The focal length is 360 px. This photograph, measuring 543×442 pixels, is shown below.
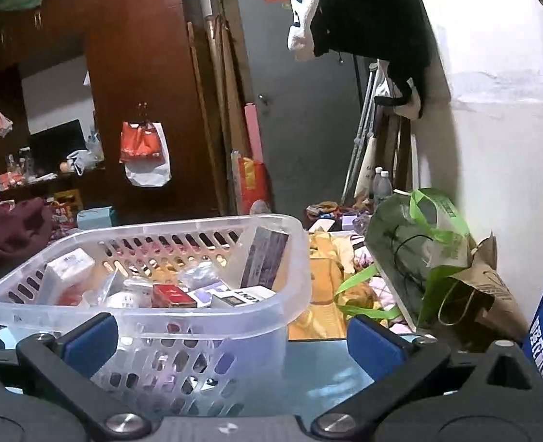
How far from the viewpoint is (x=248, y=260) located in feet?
1.070

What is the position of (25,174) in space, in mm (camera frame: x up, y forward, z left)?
(442, 2668, 2185)

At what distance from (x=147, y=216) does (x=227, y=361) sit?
240.4 cm

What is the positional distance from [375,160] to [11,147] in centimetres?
300.9

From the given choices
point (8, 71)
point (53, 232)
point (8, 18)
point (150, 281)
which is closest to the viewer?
point (150, 281)

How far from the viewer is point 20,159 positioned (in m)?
2.680

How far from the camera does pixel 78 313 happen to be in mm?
217

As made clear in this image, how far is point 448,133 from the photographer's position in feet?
3.455

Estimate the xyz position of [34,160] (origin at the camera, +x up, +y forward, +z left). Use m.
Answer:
(0.567, 2.714, 2.115)

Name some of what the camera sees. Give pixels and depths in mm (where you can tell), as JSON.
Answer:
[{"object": "basket", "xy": [10, 305]}, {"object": "green bag", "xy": [422, 247], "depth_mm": 920}, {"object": "dark wardrobe", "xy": [122, 77], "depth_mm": 2190}, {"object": "red box", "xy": [173, 295], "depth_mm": 318}]

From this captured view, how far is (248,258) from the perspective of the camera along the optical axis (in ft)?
1.072

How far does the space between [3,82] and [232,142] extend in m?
2.264

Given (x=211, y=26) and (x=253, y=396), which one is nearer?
(x=253, y=396)

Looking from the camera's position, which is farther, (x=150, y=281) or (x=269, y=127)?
(x=269, y=127)

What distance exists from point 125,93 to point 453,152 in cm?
208.0

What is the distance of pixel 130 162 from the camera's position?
2.307 m

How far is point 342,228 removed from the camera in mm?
1479

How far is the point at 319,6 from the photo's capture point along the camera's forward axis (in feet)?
3.123
